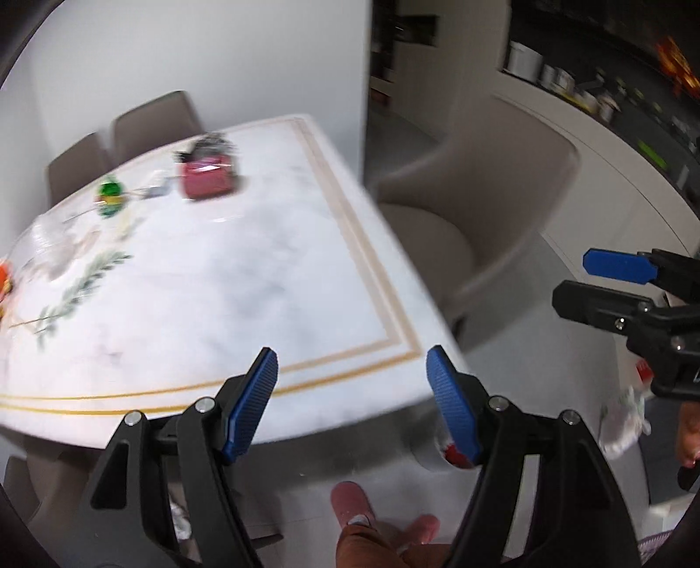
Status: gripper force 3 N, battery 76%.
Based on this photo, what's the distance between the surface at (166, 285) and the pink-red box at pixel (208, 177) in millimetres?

~184 mm

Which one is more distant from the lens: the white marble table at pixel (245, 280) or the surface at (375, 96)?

the surface at (375, 96)

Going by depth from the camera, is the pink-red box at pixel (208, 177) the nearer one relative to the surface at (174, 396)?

no

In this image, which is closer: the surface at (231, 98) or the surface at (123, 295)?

the surface at (123, 295)

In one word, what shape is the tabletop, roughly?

Rectangular

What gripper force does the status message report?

The reported gripper force is 3 N.

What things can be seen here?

There is a marble-patterned table, some chairs, a pink-red box, a small green item, a clear plastic-looking item, a counter with containers, pink slippers and black and blue gripper fingers.

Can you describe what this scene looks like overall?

The view looks down on an indoor dining area with a large white marble-patterned table and several upholstered chairs around it. A few small items sit toward the far side of the table, and a counter with containers is at the upper right. Black gripper fingers with blue pads are in the foreground, and a person's feet in pink slippers show at the bottom.

